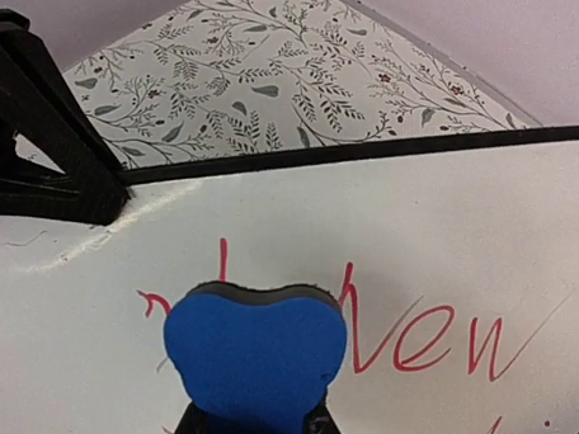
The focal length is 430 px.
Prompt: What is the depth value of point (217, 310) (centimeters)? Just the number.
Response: 8.4

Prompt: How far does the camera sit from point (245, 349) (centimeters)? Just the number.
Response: 8.4

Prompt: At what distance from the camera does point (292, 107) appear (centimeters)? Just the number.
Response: 46.5

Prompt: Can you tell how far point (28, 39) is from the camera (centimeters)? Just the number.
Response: 13.6

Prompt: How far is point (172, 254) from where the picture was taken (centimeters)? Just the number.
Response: 14.9

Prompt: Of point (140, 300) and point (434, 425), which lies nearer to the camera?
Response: point (140, 300)

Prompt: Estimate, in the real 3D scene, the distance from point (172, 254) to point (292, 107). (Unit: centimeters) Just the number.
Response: 34.6

